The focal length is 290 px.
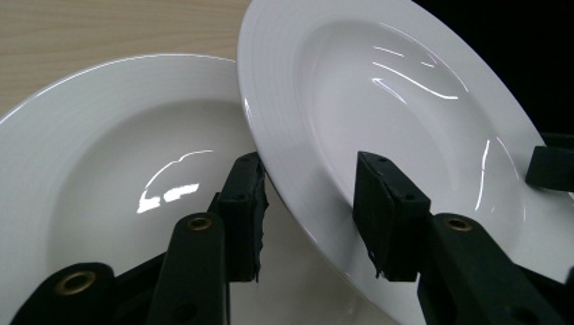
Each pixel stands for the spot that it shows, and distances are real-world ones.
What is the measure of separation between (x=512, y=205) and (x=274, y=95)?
0.17m

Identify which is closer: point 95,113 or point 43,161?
point 43,161

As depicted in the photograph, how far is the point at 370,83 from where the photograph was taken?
7.36 inches

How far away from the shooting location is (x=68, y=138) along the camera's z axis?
0.13 m

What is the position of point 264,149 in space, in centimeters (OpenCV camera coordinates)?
(-0.7, -0.4, 9.5)

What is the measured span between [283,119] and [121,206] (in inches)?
3.83

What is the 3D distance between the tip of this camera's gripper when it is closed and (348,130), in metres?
0.06

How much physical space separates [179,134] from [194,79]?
3.4 centimetres

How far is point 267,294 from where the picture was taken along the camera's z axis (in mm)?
161

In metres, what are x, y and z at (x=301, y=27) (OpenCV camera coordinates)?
(0.007, -0.066, 0.143)

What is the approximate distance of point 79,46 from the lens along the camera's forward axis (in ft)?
0.68

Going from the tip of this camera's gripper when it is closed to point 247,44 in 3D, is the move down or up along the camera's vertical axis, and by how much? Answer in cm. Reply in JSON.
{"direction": "up", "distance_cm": 5.2}

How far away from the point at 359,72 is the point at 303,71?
55 millimetres

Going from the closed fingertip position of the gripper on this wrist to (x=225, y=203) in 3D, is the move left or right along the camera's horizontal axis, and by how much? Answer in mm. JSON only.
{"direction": "left", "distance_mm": 25}

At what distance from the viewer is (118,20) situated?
23.4 cm

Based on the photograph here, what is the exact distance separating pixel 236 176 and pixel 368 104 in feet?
0.40

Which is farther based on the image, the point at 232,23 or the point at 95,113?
the point at 232,23

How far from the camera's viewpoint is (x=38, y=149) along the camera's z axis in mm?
118

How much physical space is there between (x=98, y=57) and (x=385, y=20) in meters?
0.20

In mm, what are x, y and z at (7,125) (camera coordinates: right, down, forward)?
(-111, -15, 116)

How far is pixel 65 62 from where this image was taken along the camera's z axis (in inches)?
7.70

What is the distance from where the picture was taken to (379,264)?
0.263ft

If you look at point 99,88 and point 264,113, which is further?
point 99,88

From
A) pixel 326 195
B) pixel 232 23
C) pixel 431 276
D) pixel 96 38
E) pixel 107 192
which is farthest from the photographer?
pixel 232 23

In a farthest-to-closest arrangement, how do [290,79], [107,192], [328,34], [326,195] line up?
[328,34], [107,192], [290,79], [326,195]

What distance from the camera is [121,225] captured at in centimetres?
14.1

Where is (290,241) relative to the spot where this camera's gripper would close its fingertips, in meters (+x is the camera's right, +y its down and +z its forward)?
(-0.008, 0.041, 0.067)
